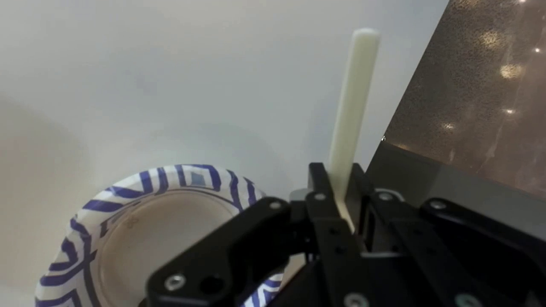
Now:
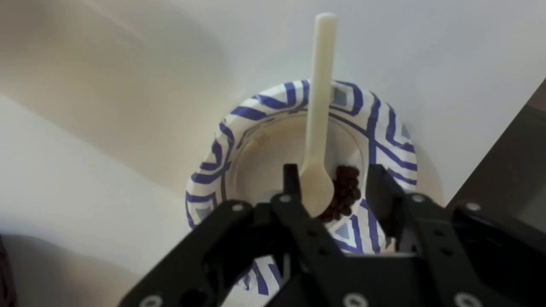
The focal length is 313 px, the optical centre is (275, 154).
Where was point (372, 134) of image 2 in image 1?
[239, 205]
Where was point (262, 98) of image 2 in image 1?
[115, 189]
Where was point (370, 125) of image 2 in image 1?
[234, 198]
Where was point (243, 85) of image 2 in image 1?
[104, 172]
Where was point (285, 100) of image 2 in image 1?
[140, 189]
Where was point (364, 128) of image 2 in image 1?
[231, 200]
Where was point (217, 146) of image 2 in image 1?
[68, 244]
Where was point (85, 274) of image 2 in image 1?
out of view
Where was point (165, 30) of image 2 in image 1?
[8, 129]
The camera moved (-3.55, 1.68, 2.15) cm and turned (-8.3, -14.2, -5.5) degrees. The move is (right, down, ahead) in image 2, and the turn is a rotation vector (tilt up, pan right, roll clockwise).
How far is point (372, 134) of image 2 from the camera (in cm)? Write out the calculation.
Same point in image 1: (239, 205)
Lens distortion: small
With the camera's turn undone = (239, 205) rotated by (8.3, 14.2, 5.5) degrees = (314, 159)
Disparity in x = 314 - 372 = -58 px
Pixels from centre = 314 - 275 = 39 px
Depth = (focal length · move right - pixels from centre · move ahead) / disparity = (313 · (-3.55) - 39 · 2.15) / (-58) = (-1111.15 - 83.85) / (-58) = -1195 / (-58) = 20.6 cm
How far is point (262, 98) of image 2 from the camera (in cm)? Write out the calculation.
Same point in image 1: (115, 189)
Lens distortion: small
With the camera's turn undone = (115, 189) rotated by (8.3, 14.2, 5.5) degrees = (203, 132)
Disparity in x = 203 - 262 = -59 px
Pixels from centre = 203 - 275 = -72 px
Depth = (focal length · move right - pixels from centre · move ahead) / disparity = (313 · (-3.55) - (-72) · 2.15) / (-59) = (-1111.15 - (-154.8)) / (-59) = -956.35 / (-59) = 16.2 cm
